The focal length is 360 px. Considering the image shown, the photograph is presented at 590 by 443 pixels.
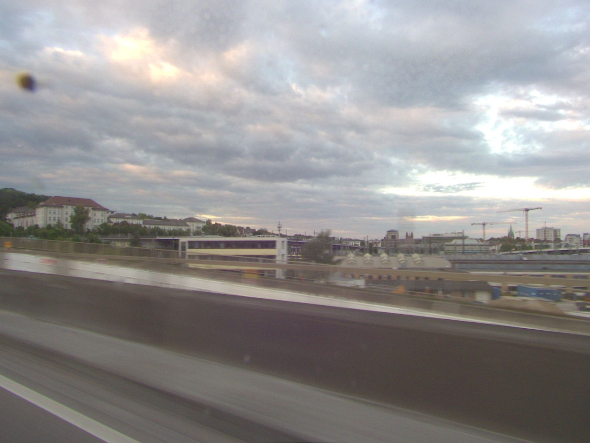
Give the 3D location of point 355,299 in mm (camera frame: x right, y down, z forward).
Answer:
(2609, 3170, 15297)

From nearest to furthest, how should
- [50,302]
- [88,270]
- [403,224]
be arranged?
[50,302] < [403,224] < [88,270]

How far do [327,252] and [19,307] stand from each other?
61647mm

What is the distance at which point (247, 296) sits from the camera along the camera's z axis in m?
12.3

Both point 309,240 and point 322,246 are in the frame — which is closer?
point 322,246

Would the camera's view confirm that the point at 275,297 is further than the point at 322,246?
No

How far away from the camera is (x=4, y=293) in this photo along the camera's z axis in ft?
21.3

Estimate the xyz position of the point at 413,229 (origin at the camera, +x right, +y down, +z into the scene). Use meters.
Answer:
(4.76, 0.30, 14.34)

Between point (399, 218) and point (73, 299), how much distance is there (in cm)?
1220

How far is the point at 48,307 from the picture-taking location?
5.58 meters

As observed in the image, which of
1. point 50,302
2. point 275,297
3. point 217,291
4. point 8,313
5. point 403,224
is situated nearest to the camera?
point 50,302

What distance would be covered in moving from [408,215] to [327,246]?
5119 centimetres

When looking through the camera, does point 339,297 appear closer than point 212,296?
No

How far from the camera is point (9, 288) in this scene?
6.44 m

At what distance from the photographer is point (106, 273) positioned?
658 inches

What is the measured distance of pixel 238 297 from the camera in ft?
41.7

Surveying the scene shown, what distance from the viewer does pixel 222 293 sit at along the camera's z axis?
517 inches

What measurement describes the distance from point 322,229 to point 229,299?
5467cm

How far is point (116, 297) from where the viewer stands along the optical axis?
471cm

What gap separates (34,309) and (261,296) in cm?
715

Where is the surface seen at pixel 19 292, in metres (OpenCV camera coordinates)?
(-4.64, 1.16, 6.19)

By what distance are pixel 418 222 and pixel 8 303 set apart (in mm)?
12763

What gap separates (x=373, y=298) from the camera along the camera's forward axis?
1491cm
